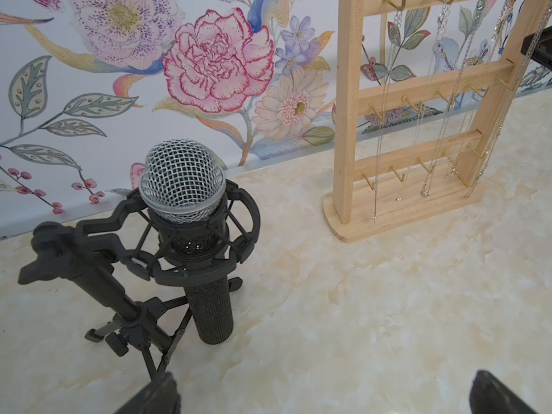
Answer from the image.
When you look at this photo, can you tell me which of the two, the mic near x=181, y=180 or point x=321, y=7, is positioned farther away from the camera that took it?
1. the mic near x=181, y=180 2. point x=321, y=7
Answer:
2.
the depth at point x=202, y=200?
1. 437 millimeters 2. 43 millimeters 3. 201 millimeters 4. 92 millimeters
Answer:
3.
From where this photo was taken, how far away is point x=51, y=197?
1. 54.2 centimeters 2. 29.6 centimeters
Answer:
1.
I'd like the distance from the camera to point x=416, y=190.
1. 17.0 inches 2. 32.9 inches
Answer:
1.
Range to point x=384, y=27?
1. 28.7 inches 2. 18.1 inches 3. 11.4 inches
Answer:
2.
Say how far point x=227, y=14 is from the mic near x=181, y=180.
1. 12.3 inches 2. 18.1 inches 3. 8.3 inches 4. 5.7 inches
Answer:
1.
